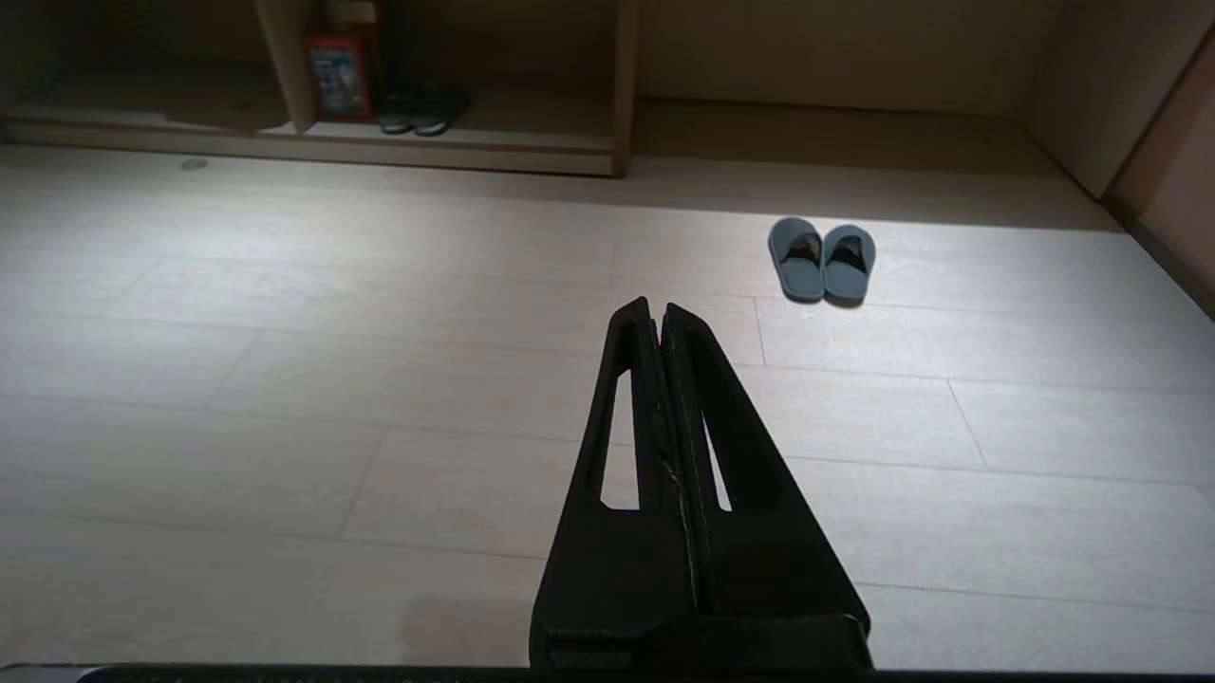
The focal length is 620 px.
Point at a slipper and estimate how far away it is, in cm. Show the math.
Pixel: (794, 243)
Edge pixels: (774, 260), (820, 259)
Size in pixels = √((820 - 774)² + (260 - 259)²) = 46 px
Actual size ≈ 9.6 cm
Distance = focal length × actual size / size in pixels = 620 × 9.6 / 46 = 129.4 cm
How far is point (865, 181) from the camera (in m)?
1.559
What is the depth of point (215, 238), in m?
1.305
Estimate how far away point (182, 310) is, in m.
1.131
